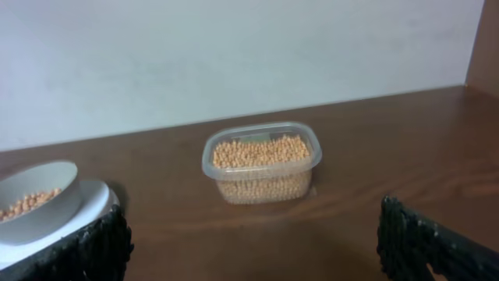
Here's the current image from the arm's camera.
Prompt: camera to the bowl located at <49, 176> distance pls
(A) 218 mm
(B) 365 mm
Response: (B) 365 mm

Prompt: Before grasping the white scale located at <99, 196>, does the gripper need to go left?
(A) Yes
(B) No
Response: (A) Yes

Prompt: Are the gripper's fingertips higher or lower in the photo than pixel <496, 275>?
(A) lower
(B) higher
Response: (B) higher

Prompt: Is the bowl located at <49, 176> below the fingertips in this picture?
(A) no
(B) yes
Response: (A) no

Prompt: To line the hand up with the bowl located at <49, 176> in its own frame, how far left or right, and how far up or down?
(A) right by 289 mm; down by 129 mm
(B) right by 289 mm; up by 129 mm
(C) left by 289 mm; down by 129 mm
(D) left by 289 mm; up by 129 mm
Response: (C) left by 289 mm; down by 129 mm

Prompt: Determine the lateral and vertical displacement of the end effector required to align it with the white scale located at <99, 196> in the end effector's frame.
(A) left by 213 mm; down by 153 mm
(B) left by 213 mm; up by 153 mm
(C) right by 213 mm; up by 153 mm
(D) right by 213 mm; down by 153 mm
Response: (A) left by 213 mm; down by 153 mm

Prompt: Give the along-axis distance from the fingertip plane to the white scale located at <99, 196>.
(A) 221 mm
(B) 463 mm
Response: (A) 221 mm

